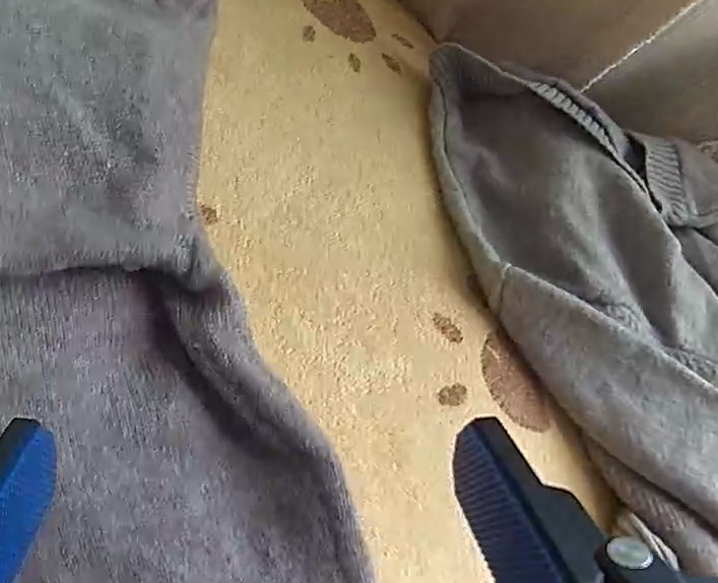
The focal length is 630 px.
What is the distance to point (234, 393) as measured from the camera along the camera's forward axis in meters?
0.143

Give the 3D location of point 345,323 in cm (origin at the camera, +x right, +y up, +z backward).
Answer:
(-0.4, -1.0, -18.9)

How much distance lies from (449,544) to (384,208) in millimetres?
118

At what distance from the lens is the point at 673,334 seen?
0.245 metres

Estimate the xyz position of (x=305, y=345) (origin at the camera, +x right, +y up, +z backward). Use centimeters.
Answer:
(-1.5, -1.5, -17.6)

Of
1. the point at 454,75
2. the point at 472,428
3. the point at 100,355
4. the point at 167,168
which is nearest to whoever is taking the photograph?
the point at 472,428

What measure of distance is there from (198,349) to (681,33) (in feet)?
0.878

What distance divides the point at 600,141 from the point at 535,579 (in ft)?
0.698

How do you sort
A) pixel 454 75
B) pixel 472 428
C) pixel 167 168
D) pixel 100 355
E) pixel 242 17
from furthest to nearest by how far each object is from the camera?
pixel 454 75, pixel 242 17, pixel 167 168, pixel 100 355, pixel 472 428

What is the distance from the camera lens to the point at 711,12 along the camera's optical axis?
242 millimetres

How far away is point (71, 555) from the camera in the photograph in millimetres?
107

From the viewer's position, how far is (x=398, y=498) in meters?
0.169

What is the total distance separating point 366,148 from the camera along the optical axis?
237 millimetres

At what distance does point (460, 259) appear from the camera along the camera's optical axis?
0.777ft

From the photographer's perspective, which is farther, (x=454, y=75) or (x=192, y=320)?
(x=454, y=75)

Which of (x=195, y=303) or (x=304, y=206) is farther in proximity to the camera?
(x=304, y=206)

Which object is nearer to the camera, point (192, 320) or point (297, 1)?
point (192, 320)

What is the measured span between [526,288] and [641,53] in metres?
0.150

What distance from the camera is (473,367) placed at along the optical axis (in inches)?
8.38

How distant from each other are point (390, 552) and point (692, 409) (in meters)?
0.141

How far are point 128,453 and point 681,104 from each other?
29.6cm

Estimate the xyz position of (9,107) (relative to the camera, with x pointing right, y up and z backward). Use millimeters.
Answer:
(-90, 48, -139)

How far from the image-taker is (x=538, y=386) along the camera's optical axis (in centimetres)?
22.9
